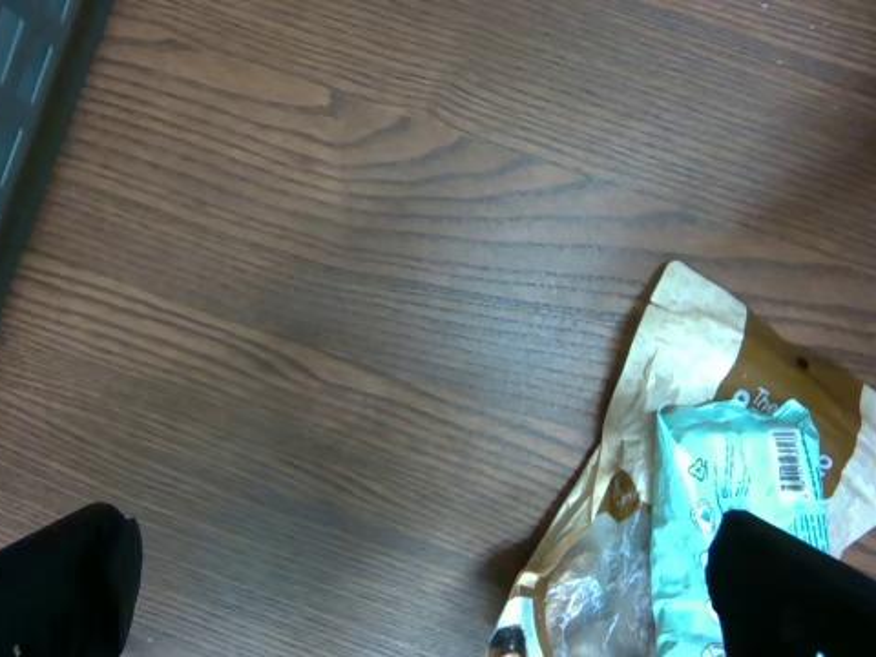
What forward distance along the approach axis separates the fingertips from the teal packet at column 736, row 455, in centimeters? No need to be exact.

12 centimeters

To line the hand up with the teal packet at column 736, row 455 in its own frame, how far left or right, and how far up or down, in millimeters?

131 millimeters right, 77 millimeters down

